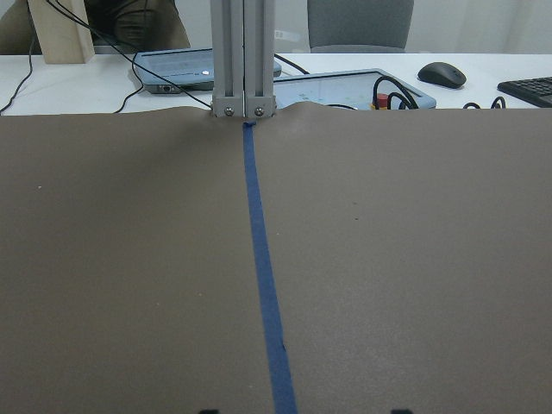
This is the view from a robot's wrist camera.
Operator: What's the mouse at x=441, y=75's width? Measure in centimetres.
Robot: Around 5.0 centimetres.
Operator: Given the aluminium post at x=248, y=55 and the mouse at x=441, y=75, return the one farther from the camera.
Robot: The mouse.
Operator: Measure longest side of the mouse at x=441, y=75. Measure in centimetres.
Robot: Around 9.2 centimetres.
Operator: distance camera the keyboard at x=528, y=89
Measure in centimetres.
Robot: Around 78.8 centimetres.
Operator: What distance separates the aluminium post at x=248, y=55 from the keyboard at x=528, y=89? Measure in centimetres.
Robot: Around 65.7 centimetres.
